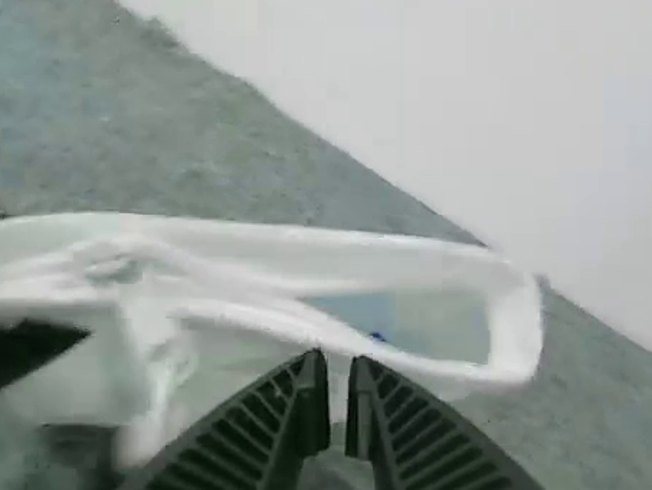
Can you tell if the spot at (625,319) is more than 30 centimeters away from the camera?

Yes

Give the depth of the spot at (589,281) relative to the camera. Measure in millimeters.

487 millimeters

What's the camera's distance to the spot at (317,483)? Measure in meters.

0.310 meters

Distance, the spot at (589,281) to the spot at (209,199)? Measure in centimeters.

29.0 centimeters

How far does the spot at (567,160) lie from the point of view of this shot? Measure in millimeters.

461 millimeters

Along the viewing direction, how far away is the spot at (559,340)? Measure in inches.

18.0 inches

